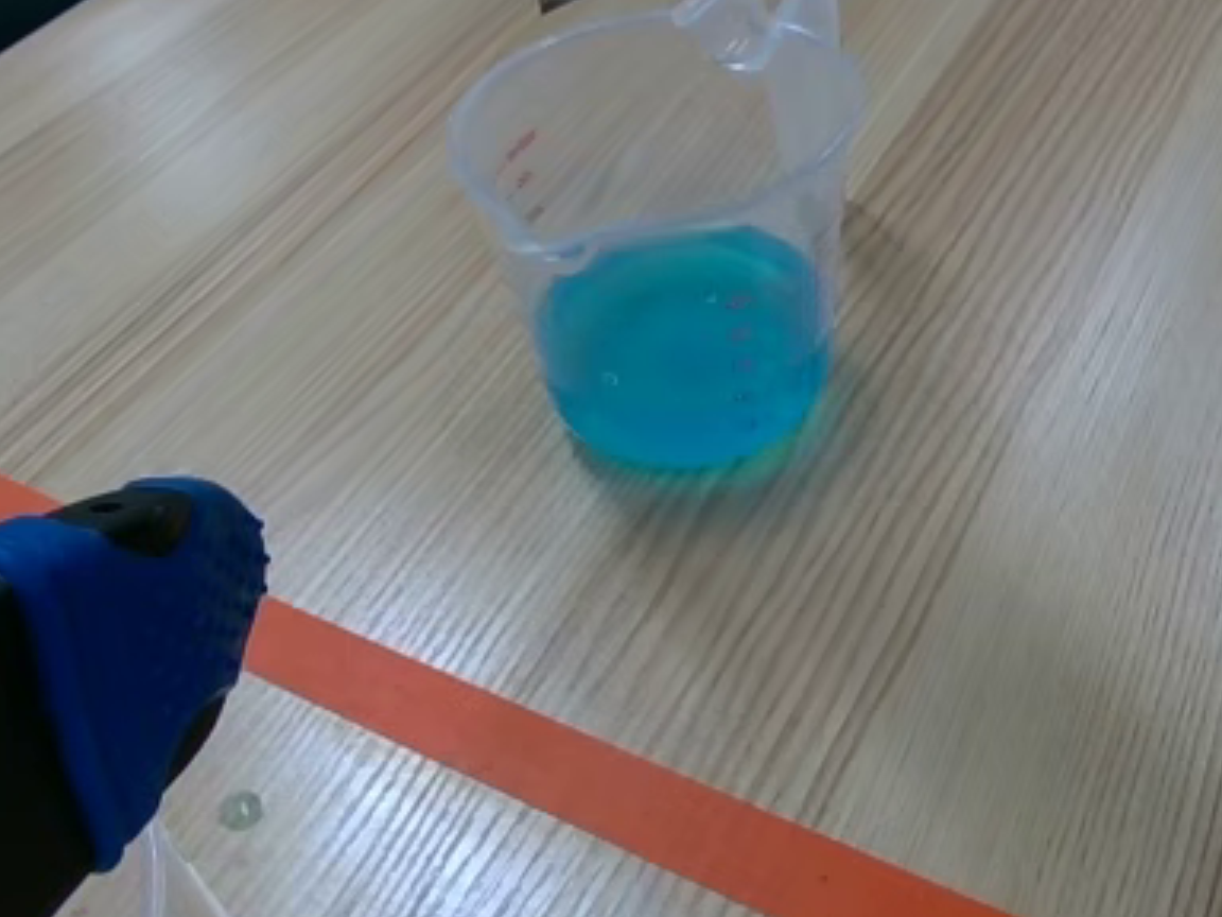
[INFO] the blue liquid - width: 68 mm.
